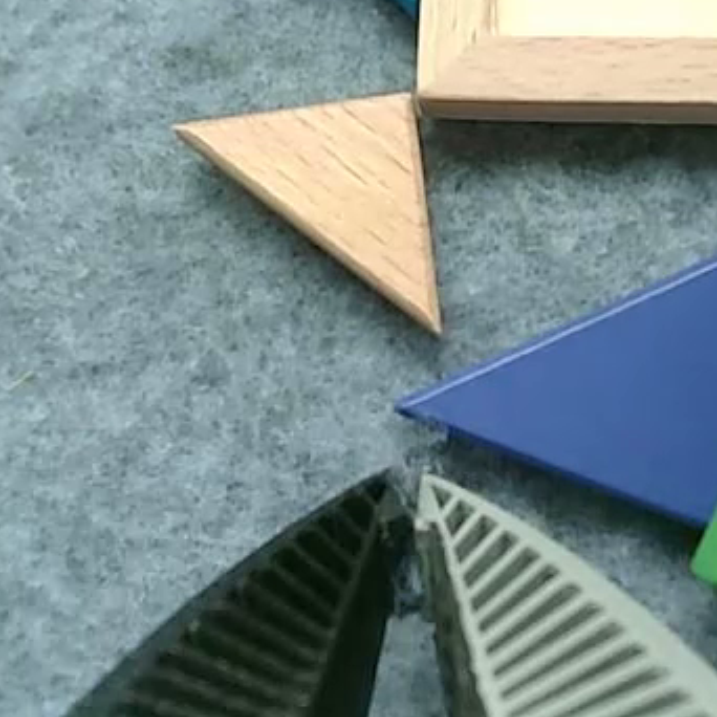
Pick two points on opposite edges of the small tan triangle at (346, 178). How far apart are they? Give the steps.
True size ≈ 2.4 cm
Edges: (304, 234), (409, 98)
Size in pixels = √((409 − 304)² + (234 − 98)²) = 172 px
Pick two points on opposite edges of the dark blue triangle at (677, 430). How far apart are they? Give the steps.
True size ≈ 3.0 cm
Edges: (619, 303), (713, 508)
Size in pixels = √((713 − 619)² + (508 − 303)²) = 226 px
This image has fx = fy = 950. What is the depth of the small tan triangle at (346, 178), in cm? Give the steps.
Depth = focal length × true size / size in pixels = 950 × 2.4 / 172 = 13.3 cm
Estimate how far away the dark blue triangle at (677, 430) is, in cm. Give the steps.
Depth = focal length × true size / size in pixels = 950 × 3.0 / 226 = 12.6 cm
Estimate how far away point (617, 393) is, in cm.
12.6
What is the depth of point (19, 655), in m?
0.140
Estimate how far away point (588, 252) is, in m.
0.137
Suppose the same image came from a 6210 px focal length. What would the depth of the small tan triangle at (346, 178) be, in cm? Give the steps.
Depth = focal length × true size / size in pixels = 6210 × 2.4 / 172 = 86.7 cm
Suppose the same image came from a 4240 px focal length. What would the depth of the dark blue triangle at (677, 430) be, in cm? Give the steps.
Depth = focal length × true size / size in pixels = 4240 × 3.0 / 226 = 56.3 cm
